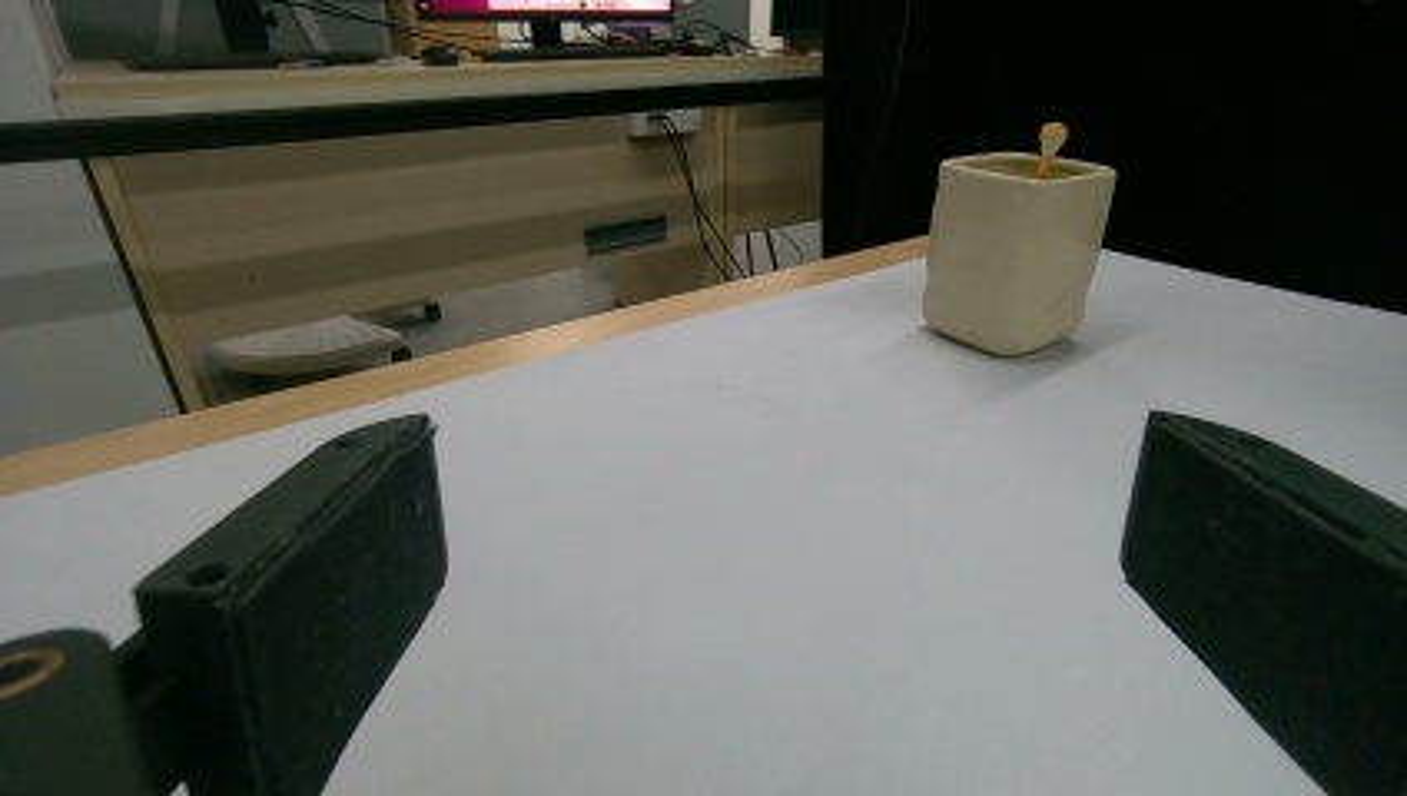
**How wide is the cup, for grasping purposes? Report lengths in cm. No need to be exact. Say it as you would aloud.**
nine centimetres

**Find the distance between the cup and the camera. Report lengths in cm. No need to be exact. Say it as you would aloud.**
forty centimetres

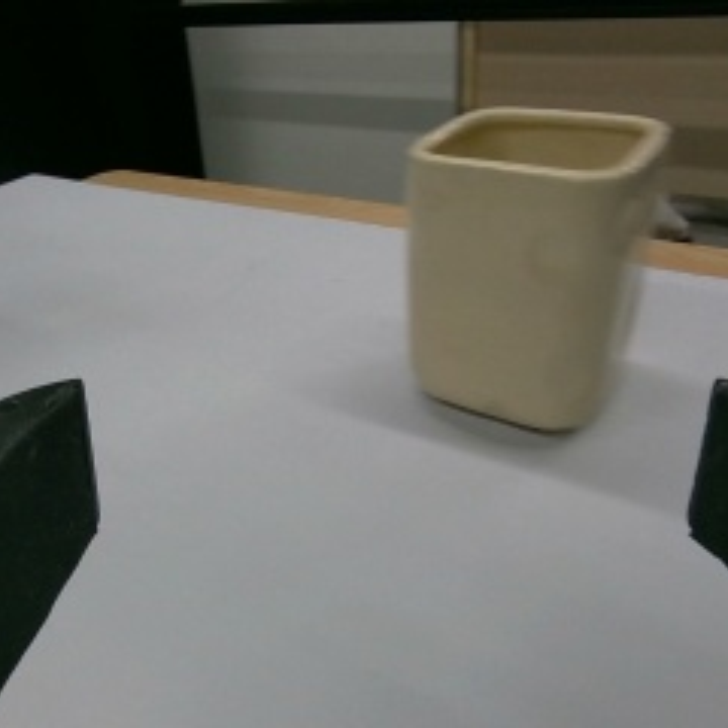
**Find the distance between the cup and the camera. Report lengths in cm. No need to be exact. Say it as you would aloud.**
twenty-one centimetres

